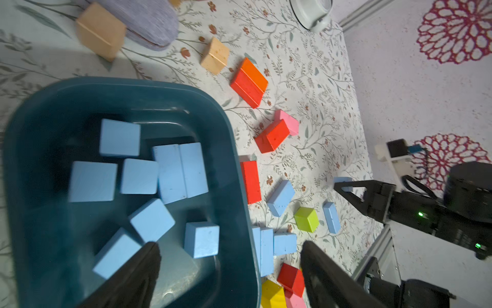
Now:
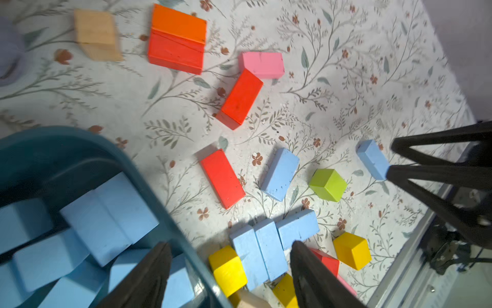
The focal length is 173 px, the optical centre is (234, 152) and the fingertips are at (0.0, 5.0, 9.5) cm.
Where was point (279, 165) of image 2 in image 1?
[284, 191]
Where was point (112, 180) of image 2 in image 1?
[192, 144]
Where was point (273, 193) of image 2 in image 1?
[277, 208]
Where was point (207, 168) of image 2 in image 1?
[245, 169]
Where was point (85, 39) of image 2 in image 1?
[213, 54]
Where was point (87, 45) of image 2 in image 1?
[210, 57]
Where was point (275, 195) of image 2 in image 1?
[278, 210]
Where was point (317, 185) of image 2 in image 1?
[301, 216]
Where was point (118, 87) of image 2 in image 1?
[207, 89]
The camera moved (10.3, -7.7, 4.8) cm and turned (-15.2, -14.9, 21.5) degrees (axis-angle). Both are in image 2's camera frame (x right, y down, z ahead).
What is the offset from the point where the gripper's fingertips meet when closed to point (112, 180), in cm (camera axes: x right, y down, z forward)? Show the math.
Match in image 1: (192, 144)
Lens distortion: small
Without the rotation = (192, 144) rotated by (15.2, 14.9, -21.5) degrees = (228, 106)
Shift in x = 228 - 112 = 116 px
Pixels from centre = 228 - 234 = -6 px
Depth = (focal length * move right - pixels from centre * move ahead) / shift = (173 * 10.3 - (-6) * 4.8) / 116 = (1781.9 - (-28.8)) / 116 = 1810.7 / 116 = 15.6 cm
Right of the camera = (x - centre x) * depth / focal length = (112 - 234) * 15.6 / 173 = -11.0 cm
Down from the camera = (y - centre y) * depth / focal length = (180 - 152) * 15.6 / 173 = 2.5 cm
Offset = (right, down, depth) - fingertips = (-11.0, 2.5, 15.6) - (0.0, 5.0, 9.5) = (-11.0, -2.5, 6.1) cm
Between the fingers? no
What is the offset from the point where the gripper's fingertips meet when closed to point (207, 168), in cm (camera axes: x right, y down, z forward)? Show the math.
Match in image 1: (245, 169)
Lens distortion: small
Without the rotation = (245, 169) rotated by (15.2, 14.9, -21.5) degrees = (289, 109)
Shift in x = 289 - 207 = 82 px
Pixels from centre = 289 - 234 = 55 px
Depth = (focal length * move right - pixels from centre * move ahead) / shift = (173 * 10.3 - 55 * 4.8) / 82 = (1781.9 - 264) / 82 = 1517.9 / 82 = 18.5 cm
Right of the camera = (x - centre x) * depth / focal length = (207 - 234) * 18.5 / 173 = -2.9 cm
Down from the camera = (y - centre y) * depth / focal length = (168 - 152) * 18.5 / 173 = 1.7 cm
Offset = (right, down, depth) - fingertips = (-2.9, 1.7, 18.5) - (0.0, 5.0, 9.5) = (-2.9, -3.3, 9.0) cm
Between the fingers? no
